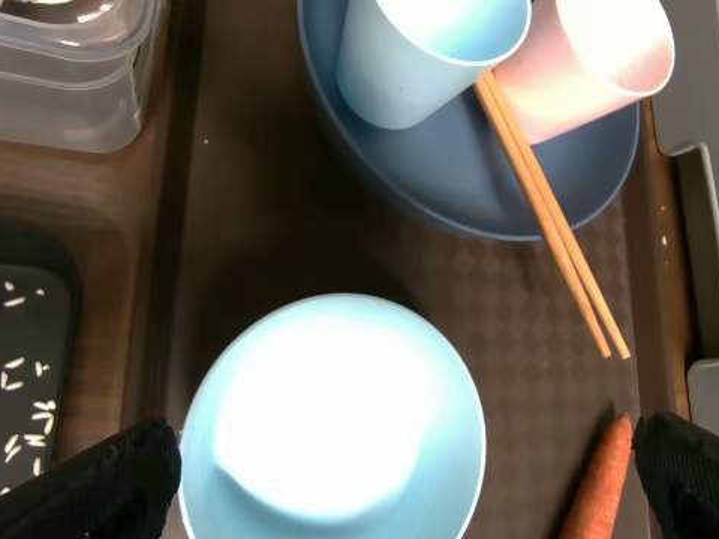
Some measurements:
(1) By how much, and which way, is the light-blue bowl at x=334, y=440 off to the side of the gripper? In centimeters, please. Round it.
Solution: My estimate is 3 centimeters to the left.
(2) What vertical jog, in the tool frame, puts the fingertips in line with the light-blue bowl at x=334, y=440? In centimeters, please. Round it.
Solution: You'd move 10 centimeters down.
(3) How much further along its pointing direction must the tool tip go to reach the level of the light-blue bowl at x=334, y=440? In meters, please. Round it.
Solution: Roughly 0.10 meters.
